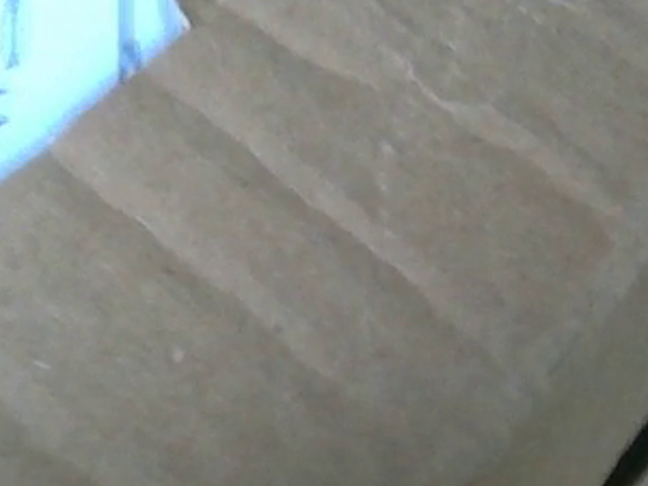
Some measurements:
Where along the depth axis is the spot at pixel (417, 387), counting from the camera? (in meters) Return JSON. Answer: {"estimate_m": 0.077}
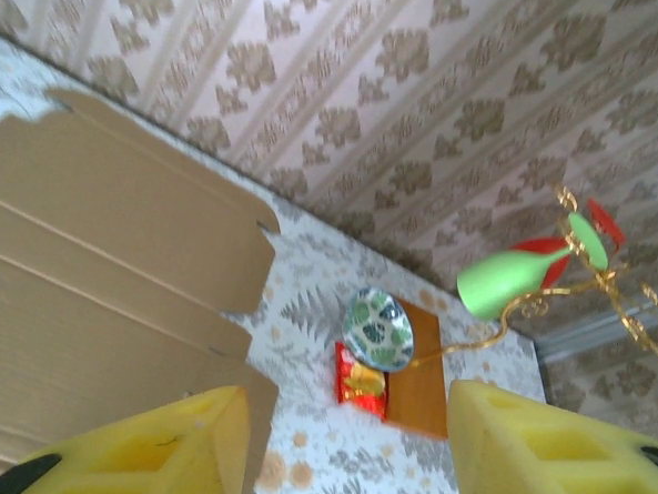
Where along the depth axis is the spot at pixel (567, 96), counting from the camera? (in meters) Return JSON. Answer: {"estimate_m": 0.539}
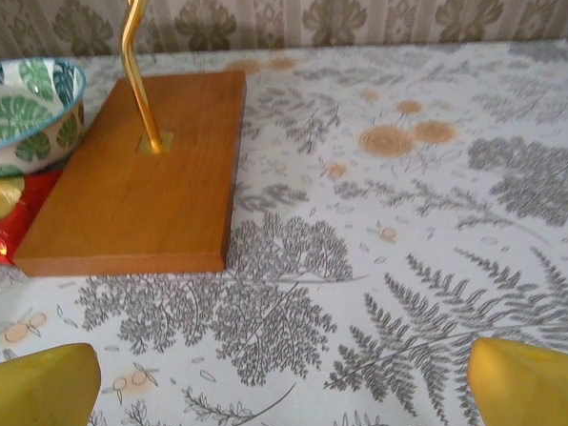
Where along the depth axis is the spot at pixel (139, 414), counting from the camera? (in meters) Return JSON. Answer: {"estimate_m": 0.165}
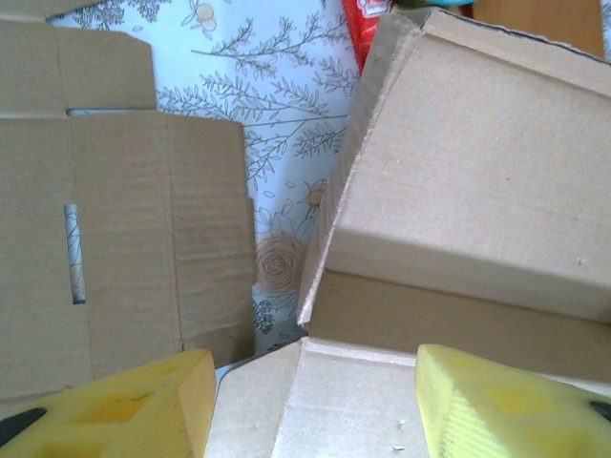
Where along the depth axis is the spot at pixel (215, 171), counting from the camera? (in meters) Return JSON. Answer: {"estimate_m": 0.225}
